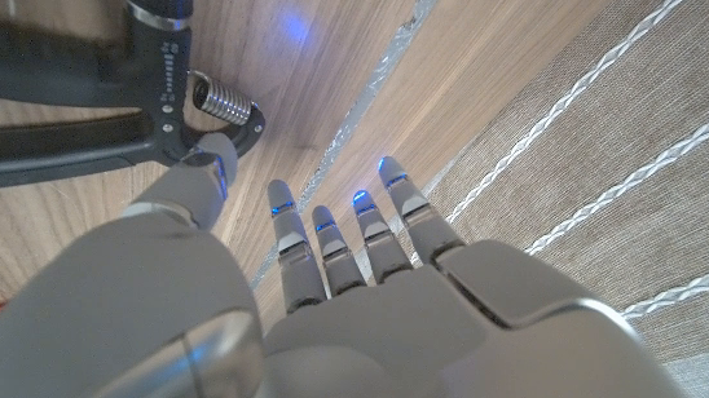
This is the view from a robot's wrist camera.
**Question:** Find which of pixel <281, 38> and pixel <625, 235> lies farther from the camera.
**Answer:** Pixel <625, 235>

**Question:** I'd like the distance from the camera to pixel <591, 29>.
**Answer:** 32.1 cm

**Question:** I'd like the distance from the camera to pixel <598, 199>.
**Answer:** 33.0 cm

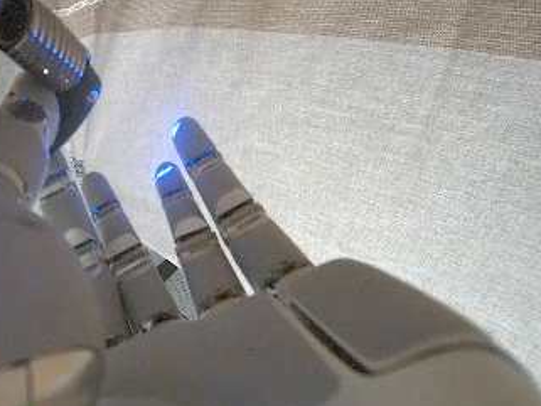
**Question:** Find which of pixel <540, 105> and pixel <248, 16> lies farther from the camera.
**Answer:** Pixel <248, 16>

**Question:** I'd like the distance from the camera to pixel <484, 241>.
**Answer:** 44.7 cm

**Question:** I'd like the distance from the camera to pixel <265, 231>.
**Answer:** 10.7 cm

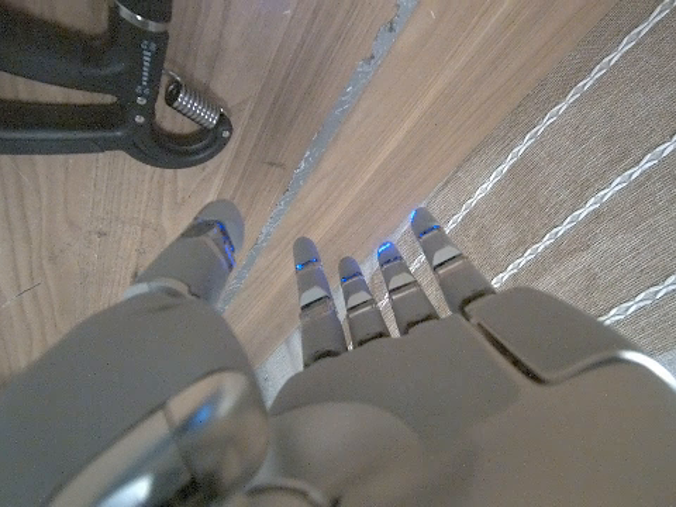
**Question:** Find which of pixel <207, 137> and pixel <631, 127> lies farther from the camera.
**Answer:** Pixel <631, 127>

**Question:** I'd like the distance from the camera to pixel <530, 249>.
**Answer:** 38.1 cm

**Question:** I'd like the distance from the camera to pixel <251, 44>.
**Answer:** 18.8 cm

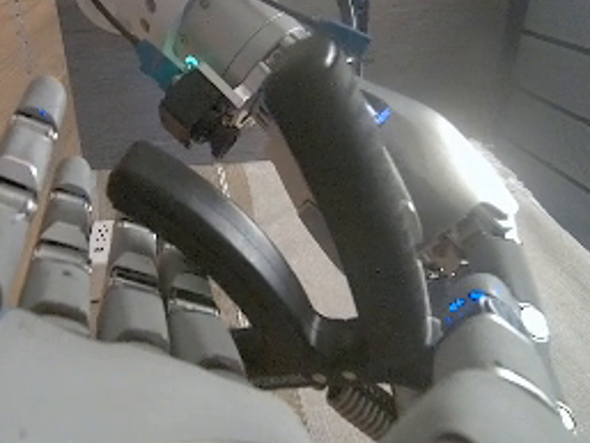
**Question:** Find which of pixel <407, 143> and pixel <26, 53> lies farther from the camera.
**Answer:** Pixel <26, 53>

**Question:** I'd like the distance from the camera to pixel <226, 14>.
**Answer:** 25.3 cm

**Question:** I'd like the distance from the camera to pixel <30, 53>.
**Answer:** 60.6 cm

